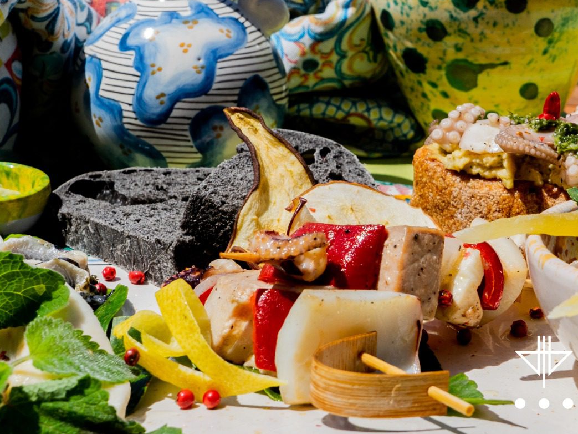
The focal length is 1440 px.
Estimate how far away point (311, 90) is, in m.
0.885
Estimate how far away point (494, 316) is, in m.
0.591
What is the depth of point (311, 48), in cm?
86.4
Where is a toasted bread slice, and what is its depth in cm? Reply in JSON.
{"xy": [474, 195], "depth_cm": 66.3}
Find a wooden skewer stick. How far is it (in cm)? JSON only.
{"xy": [430, 390], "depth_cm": 51.7}
